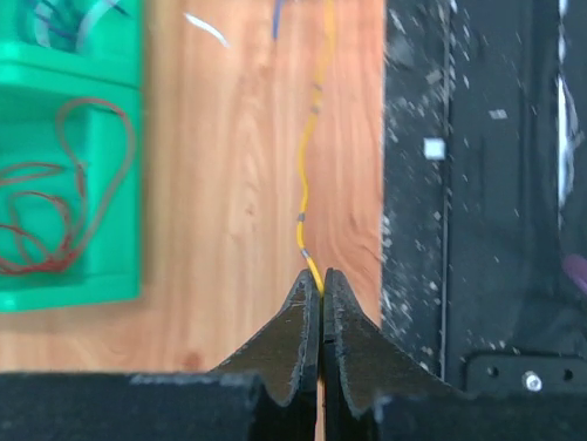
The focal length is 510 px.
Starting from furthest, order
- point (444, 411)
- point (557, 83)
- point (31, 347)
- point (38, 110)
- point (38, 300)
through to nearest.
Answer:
point (31, 347) > point (38, 110) > point (557, 83) > point (38, 300) > point (444, 411)

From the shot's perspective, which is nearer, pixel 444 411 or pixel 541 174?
pixel 444 411

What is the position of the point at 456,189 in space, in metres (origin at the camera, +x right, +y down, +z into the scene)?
(0.096, -0.018, 0.291)

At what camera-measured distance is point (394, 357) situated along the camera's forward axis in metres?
0.08

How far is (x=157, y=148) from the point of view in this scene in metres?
0.32

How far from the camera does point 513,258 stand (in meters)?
0.28

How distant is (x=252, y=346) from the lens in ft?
0.30

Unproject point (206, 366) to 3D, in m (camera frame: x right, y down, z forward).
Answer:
(-0.053, 0.090, 0.315)

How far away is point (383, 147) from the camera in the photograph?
1.030 ft

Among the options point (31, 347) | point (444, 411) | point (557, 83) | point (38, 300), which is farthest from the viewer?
point (31, 347)

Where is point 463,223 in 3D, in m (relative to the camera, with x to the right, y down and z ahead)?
(0.100, 0.002, 0.291)

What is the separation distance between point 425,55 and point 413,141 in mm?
55

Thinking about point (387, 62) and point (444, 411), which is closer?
point (444, 411)

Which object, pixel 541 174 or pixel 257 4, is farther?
pixel 257 4

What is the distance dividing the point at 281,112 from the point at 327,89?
31 mm

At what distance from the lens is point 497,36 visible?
0.947 ft

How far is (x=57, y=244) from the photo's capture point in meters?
0.33

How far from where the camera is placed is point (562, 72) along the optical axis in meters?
0.28

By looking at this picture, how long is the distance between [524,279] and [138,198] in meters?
0.23

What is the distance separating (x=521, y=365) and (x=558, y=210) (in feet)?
0.30

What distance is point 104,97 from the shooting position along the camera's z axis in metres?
0.28

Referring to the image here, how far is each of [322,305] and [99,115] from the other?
0.706 feet

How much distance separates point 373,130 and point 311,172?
0.04 m
